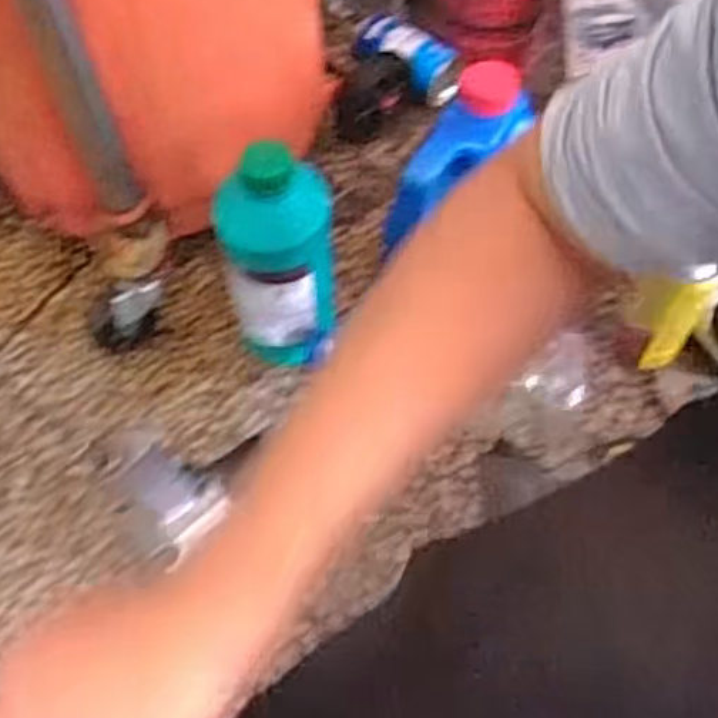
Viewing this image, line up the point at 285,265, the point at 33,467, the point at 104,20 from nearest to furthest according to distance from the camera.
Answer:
the point at 104,20, the point at 285,265, the point at 33,467

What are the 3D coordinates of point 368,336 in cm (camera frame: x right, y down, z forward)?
(0.3, -1.1, 41.2)

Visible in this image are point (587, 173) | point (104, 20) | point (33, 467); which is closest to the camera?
point (587, 173)

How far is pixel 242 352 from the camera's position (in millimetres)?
883

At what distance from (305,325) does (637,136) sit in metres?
0.508

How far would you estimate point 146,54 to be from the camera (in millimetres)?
673

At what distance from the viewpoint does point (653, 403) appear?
856 mm

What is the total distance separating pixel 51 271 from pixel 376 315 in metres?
0.608

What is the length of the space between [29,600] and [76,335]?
25.6 centimetres

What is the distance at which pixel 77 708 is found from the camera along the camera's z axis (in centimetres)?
35.0

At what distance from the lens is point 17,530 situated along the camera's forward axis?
0.809m

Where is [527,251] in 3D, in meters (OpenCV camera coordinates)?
(0.076, -0.050, 0.421)

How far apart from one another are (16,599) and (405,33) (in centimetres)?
70.8

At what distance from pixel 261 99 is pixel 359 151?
21.5cm

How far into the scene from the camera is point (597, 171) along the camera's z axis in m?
0.356

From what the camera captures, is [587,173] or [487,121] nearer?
[587,173]

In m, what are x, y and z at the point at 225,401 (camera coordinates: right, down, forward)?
(-0.127, 0.038, 0.858)

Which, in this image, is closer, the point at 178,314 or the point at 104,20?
the point at 104,20

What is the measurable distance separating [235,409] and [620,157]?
56.2 cm

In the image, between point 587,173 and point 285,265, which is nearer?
point 587,173

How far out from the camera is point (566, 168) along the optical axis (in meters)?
0.369

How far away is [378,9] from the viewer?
105.9 centimetres

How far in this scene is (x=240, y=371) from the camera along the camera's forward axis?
87.4 centimetres
